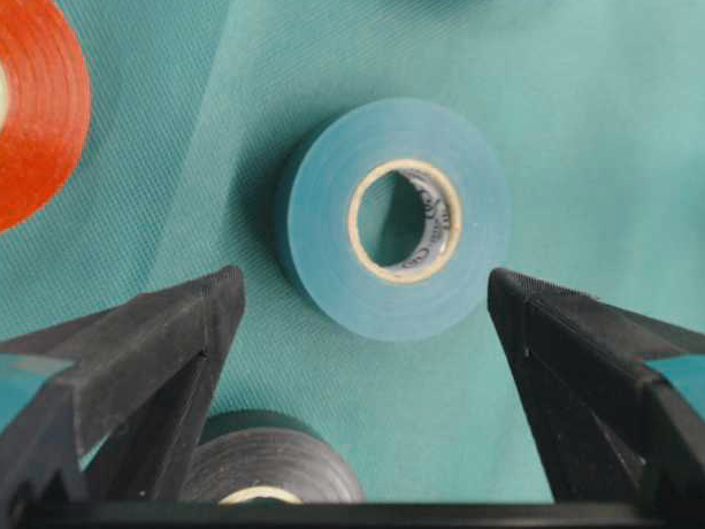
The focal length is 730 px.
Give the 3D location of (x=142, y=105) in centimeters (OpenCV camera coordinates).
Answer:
(-5.9, -4.5, 20.5)

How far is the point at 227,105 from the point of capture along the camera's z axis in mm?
214

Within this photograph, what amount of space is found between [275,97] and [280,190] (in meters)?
0.028

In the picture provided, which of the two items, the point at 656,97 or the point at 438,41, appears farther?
the point at 656,97

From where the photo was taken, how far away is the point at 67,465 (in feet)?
0.305

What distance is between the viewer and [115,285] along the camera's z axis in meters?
0.206

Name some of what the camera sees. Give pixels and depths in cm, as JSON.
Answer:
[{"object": "black roll", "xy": [267, 473], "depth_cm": 20.7}]

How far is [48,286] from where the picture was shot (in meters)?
0.200

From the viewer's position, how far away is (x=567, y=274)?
10.30 inches

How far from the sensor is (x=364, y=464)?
0.238m

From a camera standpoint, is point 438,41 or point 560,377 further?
point 438,41

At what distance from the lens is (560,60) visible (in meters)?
0.254

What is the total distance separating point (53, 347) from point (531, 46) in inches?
7.76

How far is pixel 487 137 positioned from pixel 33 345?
17.5 cm

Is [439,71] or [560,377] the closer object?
[560,377]

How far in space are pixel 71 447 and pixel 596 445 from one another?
84mm

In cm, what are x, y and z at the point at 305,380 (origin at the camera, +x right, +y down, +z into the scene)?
(-1.5, 3.6, 22.8)

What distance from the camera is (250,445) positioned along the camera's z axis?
0.205m
